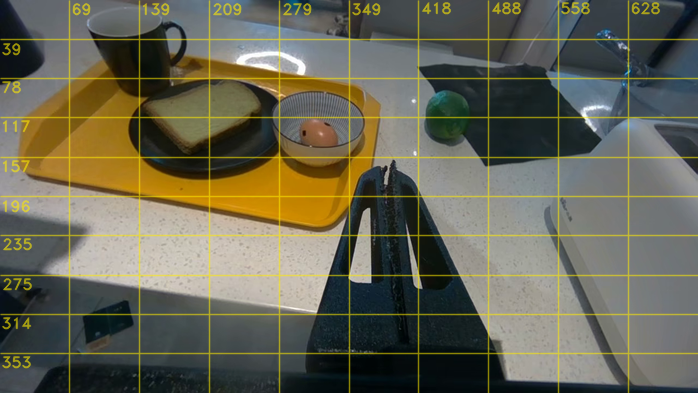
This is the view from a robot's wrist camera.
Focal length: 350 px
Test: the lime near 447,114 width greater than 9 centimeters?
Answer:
No.
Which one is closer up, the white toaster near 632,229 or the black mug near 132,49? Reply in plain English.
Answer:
The nearer to the camera, of the white toaster near 632,229 and the black mug near 132,49, is the white toaster.
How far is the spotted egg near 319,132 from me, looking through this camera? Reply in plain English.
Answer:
The distance from the camera to the spotted egg near 319,132 is 44.4 centimeters.
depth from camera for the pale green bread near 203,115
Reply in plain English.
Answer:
The z-distance from the camera to the pale green bread near 203,115 is 47.4 centimeters.
